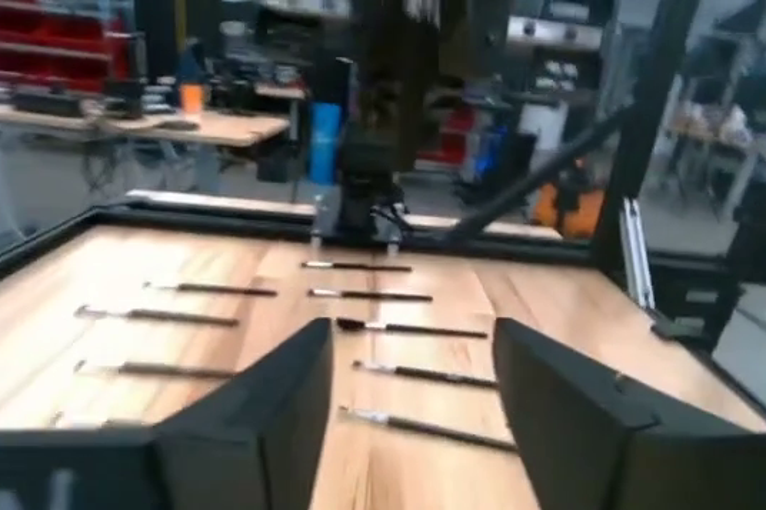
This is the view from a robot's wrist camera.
remaining stroke from the fingertips to the thin dark brush handle at column 409, row 426:
17.8 centimeters.
